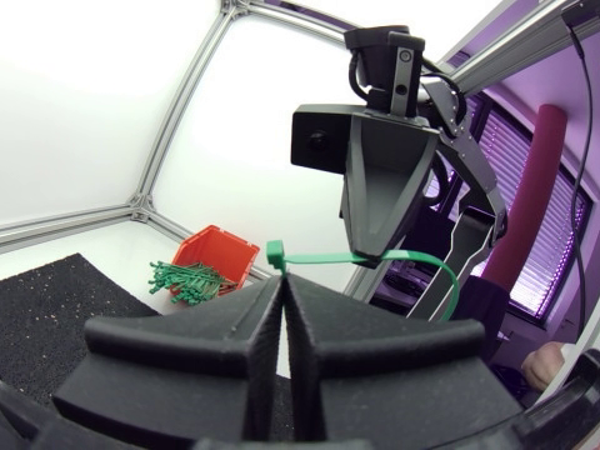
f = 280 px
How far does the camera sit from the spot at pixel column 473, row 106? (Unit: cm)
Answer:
About 216.3 cm.
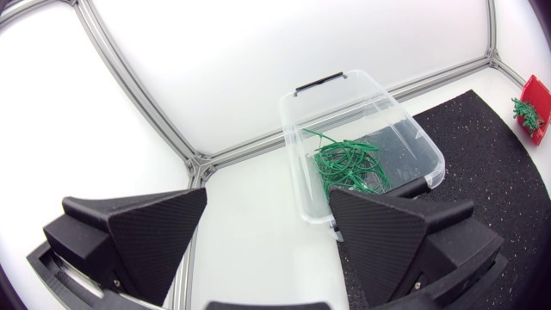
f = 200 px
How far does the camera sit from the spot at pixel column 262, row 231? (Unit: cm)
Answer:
About 40.4 cm.
